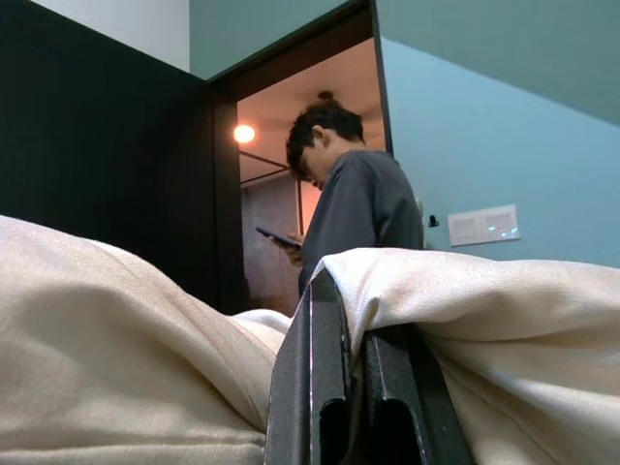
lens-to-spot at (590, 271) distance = 8 centimetres
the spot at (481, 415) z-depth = 8 centimetres
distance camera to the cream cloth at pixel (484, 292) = 7 centimetres
